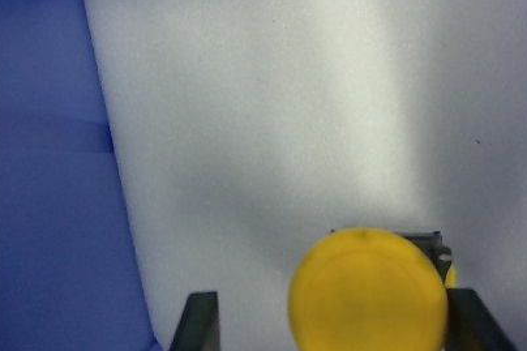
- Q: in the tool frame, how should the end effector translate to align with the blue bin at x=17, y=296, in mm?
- 77 mm left and 12 mm up
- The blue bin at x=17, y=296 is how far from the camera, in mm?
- Around 147 mm
